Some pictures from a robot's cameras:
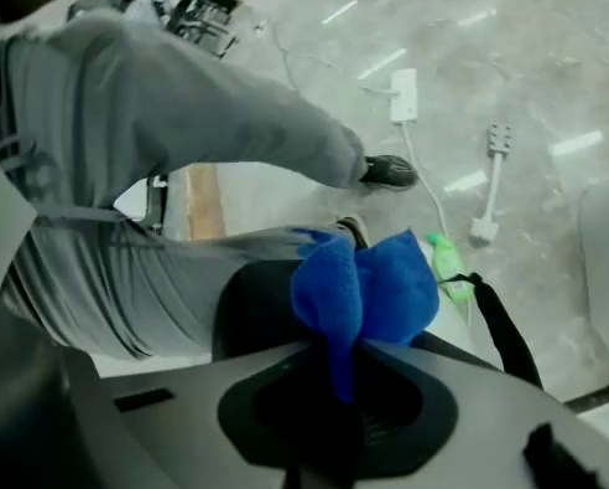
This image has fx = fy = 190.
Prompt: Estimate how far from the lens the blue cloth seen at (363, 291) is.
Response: 102 mm

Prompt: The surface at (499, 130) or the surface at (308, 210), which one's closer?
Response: the surface at (499, 130)

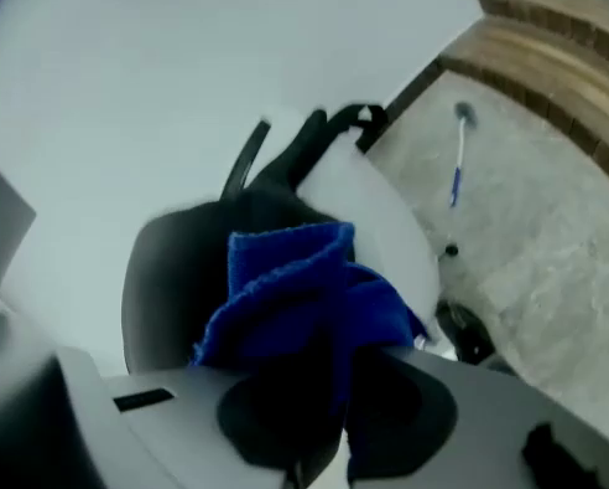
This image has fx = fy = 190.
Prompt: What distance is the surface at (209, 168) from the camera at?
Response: 717 mm

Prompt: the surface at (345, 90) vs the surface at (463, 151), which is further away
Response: the surface at (345, 90)

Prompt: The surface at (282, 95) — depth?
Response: 552 mm

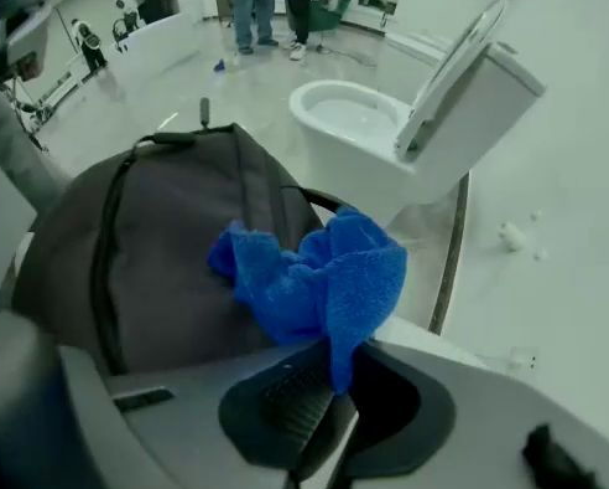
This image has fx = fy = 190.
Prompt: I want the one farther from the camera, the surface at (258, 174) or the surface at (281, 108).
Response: the surface at (281, 108)

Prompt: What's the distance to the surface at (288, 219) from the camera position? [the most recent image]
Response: 192 mm

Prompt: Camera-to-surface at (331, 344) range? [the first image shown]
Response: 95 mm

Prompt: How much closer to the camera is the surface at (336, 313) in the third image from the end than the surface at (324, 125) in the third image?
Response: 399 mm

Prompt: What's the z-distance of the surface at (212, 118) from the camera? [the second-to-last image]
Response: 567 mm

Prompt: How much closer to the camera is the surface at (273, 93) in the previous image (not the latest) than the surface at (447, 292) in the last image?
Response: 85 mm

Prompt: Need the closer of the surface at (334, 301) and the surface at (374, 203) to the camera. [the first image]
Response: the surface at (334, 301)

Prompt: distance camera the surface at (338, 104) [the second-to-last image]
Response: 603 mm

